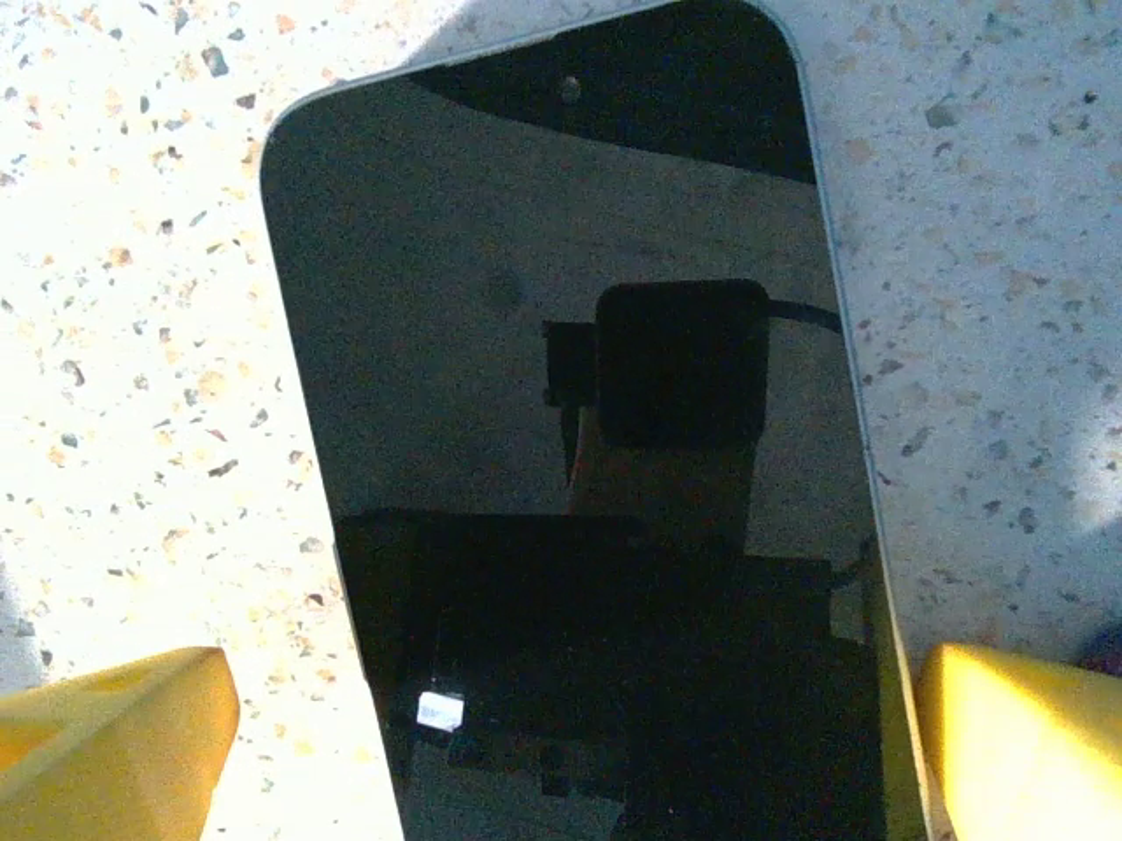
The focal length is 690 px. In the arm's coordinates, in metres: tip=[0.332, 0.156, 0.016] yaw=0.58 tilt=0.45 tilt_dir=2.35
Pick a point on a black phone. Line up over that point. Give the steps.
Black phone: pixel (579, 440)
Spot straight below the gripper: (576, 670)
Error right in the picture ≈ 0.000 m
Error up in the picture ≈ 0.033 m
Picture right, in the arm's axes = (cos(yaw), sin(yaw)) = (cos(0.58), sin(0.58)) = (0.836, 0.548)
Picture up, in the arm's axes = (-sin(yaw), cos(yaw)) = (-0.548, 0.836)
Move = error right · picture right + error up · picture up = 0.000 · (0.836, 0.548) + 0.033 · (-0.548, 0.836) = (-0.018, 0.028) m
New position = tip + move = (0.332, 0.156) + (-0.018, 0.028) = (0.314, 0.184) m
Distance to move = √((-0.018)² + 0.028²) = 0.033 m
Lined up before the move (within 0.02 m)? 0.033 ≥ 0.02, so no
